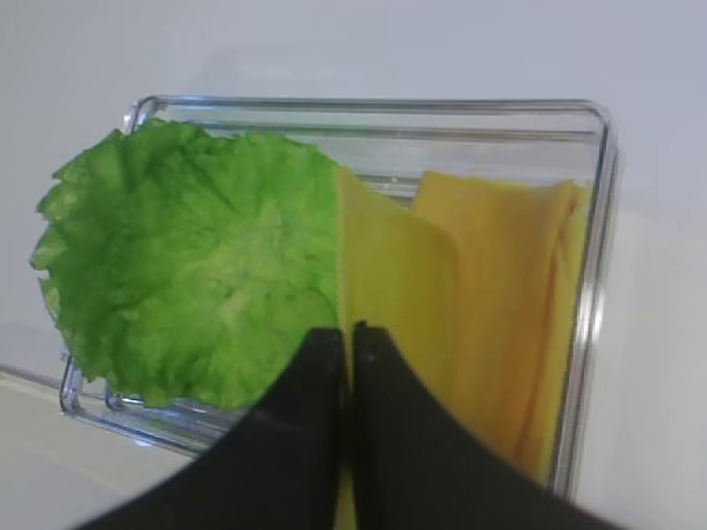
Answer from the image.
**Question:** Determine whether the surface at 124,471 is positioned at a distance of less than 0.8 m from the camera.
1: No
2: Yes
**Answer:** 2

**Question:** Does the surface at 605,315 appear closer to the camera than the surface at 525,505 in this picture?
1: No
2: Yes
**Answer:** 1

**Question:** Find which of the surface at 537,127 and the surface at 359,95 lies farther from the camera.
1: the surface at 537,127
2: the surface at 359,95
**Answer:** 2

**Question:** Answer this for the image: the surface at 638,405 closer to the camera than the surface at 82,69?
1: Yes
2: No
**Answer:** 1

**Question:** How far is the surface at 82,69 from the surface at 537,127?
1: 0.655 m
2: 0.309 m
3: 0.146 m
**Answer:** 2

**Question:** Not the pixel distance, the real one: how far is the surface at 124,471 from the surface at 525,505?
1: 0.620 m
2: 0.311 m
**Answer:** 2

